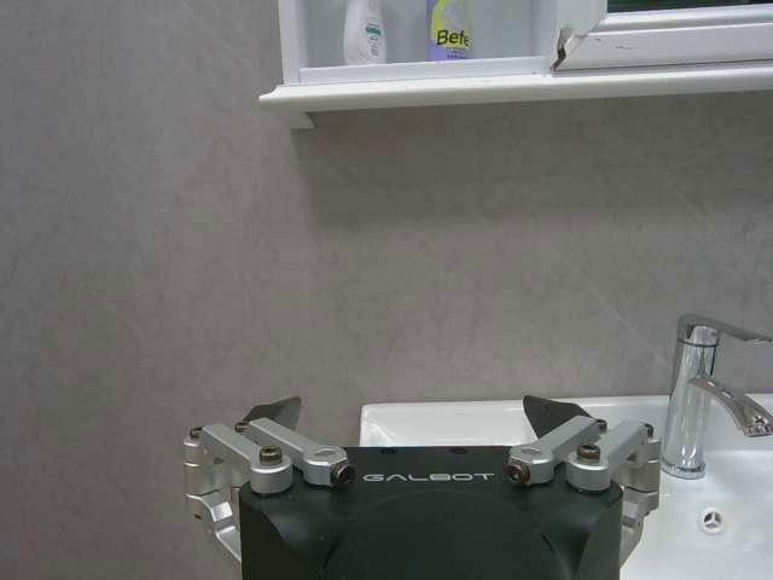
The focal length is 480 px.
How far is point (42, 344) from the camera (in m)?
0.658
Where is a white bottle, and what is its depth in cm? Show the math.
Location: (364, 30)
Endpoints: (344, 32), (383, 32)
Apparent size = 383 - 344 = 39 px
True size ≈ 4.1 cm
Distance = focal length · true size / apparent size = 480 · 4.1 / 39 = 50.5 cm
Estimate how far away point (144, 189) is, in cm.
61.6
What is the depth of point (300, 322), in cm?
63.7
